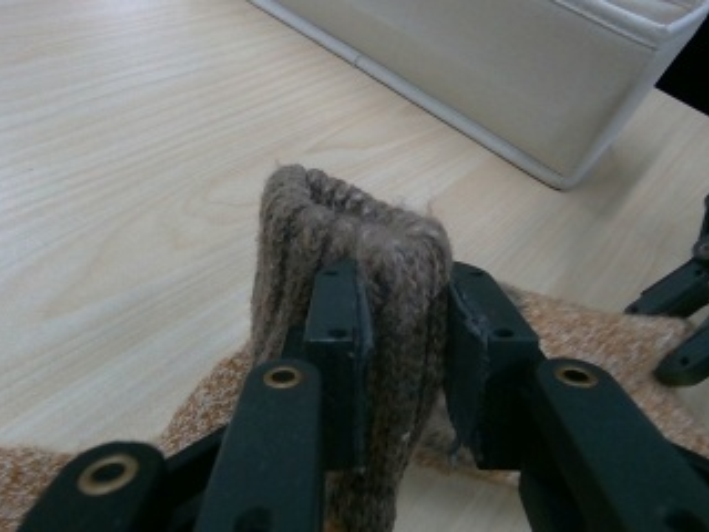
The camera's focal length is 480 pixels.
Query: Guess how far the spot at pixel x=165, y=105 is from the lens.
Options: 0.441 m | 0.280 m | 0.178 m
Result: 0.280 m
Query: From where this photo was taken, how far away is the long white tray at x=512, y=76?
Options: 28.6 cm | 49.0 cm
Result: 28.6 cm
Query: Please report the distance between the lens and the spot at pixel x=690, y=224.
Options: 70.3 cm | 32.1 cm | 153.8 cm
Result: 32.1 cm
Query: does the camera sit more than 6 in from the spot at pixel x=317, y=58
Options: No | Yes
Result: Yes
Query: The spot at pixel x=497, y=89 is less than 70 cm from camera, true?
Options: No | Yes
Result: Yes
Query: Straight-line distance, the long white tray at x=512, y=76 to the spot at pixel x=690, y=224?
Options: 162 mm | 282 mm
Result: 162 mm
